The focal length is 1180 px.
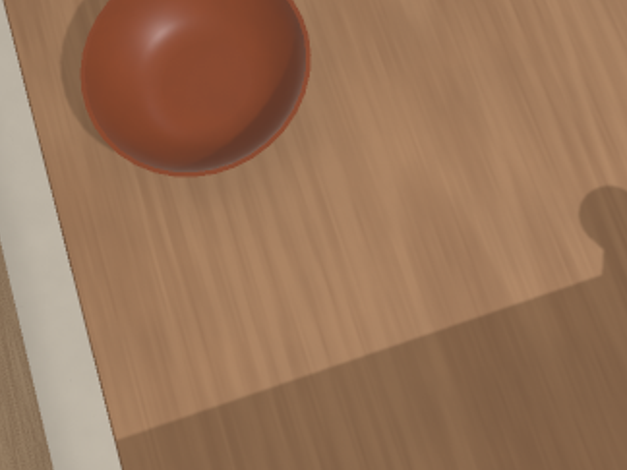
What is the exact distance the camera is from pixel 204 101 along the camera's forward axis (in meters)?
0.76

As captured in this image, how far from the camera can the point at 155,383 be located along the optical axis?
734 millimetres

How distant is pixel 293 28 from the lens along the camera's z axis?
29.11 inches

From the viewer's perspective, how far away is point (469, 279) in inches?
28.51

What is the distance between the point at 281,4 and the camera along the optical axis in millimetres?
741
